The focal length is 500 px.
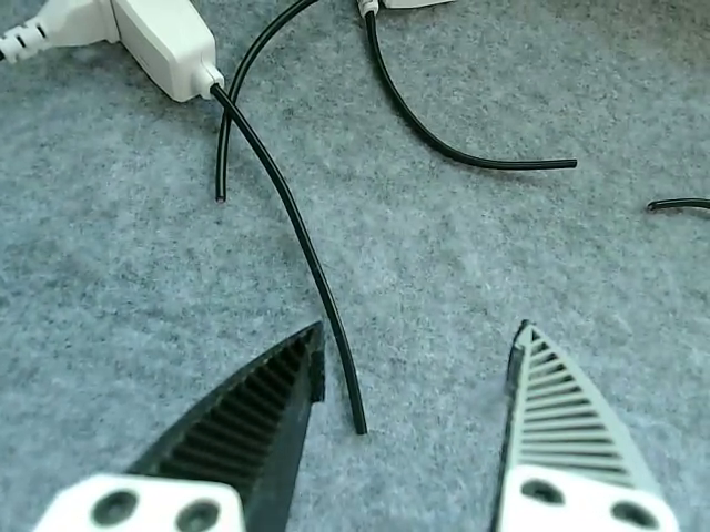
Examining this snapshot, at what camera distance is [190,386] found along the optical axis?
16.0 cm

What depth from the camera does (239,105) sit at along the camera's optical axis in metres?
0.194

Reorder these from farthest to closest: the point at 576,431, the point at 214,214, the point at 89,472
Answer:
the point at 214,214 > the point at 89,472 > the point at 576,431

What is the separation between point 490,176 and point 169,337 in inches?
5.67

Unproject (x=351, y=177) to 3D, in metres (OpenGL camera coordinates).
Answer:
(-0.001, 0.035, -0.198)

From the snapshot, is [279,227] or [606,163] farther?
[606,163]

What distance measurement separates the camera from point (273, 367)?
0.111 metres

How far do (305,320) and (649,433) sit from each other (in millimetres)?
141

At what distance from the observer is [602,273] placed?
0.214 meters

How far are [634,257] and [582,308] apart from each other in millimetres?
39

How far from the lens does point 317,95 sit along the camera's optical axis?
20.6cm

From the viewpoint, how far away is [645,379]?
0.666 ft

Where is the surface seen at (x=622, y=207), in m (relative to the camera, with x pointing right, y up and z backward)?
(0.122, 0.027, -0.229)

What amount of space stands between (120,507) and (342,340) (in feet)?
0.340

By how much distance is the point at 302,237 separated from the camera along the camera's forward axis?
176 mm

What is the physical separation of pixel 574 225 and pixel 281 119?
133 millimetres

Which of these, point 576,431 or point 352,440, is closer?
point 576,431

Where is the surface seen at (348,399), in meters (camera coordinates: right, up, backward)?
(-0.002, -0.045, -0.171)

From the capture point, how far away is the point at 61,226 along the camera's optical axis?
0.165 metres

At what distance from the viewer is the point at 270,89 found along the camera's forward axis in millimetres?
201

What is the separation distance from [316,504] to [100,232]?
11.3 cm

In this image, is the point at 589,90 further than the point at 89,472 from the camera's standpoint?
Yes

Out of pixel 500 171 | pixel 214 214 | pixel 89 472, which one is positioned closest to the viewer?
pixel 89 472
